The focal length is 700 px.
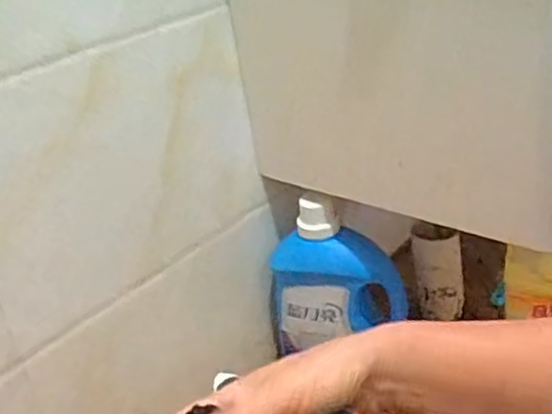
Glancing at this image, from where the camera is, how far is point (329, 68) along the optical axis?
3.013 feet

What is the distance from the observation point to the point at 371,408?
42.2cm

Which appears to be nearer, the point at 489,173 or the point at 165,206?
the point at 489,173

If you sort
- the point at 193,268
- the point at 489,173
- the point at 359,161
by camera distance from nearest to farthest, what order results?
the point at 489,173, the point at 359,161, the point at 193,268

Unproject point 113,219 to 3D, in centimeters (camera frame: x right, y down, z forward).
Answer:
(-18.5, 1.2, 86.8)

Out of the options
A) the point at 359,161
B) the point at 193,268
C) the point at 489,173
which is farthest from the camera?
the point at 193,268

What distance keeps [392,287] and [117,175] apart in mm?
415

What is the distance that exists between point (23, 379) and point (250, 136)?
15.76 inches

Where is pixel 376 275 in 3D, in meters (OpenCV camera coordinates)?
(0.146, 0.097, 1.003)

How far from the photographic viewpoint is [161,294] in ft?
3.14

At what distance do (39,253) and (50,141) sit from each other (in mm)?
121

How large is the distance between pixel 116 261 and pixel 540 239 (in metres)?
0.50

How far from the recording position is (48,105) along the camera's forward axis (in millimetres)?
760

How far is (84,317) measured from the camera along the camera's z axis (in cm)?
86.8

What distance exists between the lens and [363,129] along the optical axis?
35.05 inches

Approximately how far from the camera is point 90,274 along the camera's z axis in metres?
0.86

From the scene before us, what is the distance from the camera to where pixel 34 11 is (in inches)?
28.68

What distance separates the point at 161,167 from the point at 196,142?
6.0 centimetres

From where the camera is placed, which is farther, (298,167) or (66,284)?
(298,167)

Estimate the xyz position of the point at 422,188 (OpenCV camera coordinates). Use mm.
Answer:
(175, -22, 818)

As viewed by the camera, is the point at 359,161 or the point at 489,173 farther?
the point at 359,161

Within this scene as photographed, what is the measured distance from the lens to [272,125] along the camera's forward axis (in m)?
0.99

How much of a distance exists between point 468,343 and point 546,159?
0.41 m
